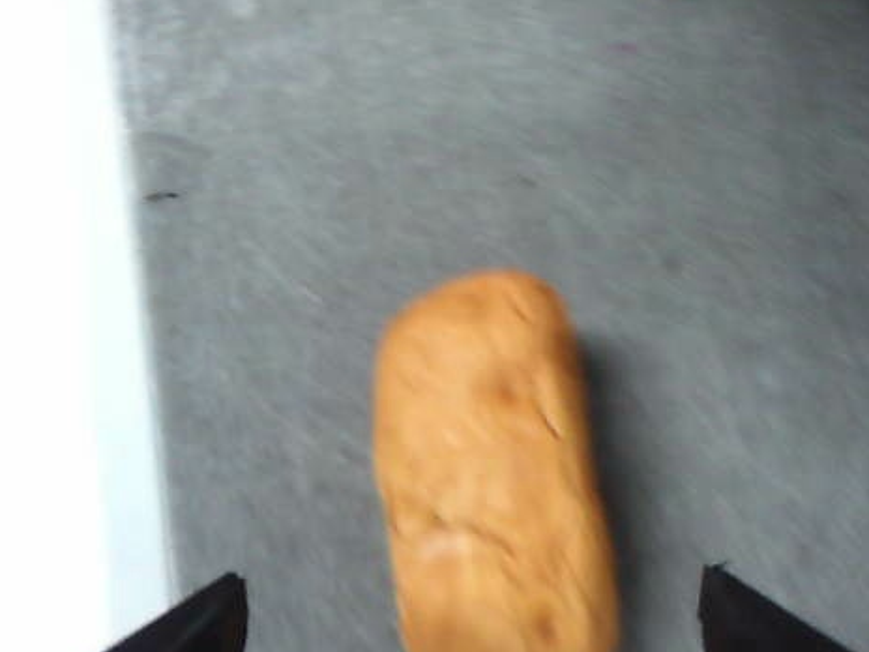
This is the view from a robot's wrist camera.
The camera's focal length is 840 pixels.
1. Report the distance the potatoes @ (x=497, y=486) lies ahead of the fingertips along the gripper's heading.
4.6cm
